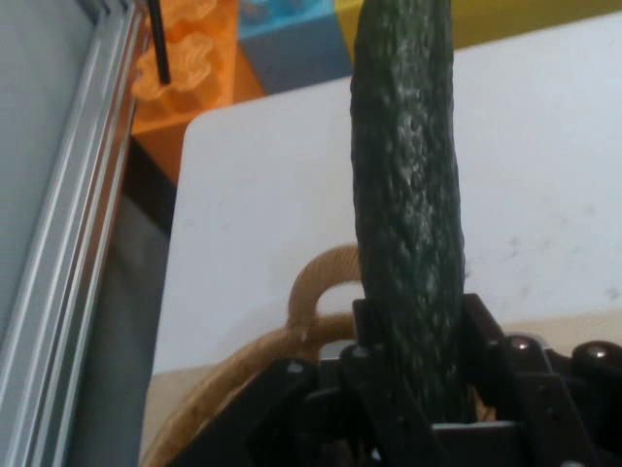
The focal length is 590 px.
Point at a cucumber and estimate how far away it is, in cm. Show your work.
Pixel: (406, 194)
Endpoints: (355, 214), (459, 208)
Apparent span = √((459 - 355)² + (214 - 208)²) = 104 px
True span ≈ 2.8 cm
Depth = focal length × true span / apparent span = 590 × 2.8 / 104 = 15.9 cm
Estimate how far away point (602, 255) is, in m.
0.417
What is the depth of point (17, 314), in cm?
54.9
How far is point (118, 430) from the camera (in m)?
0.705
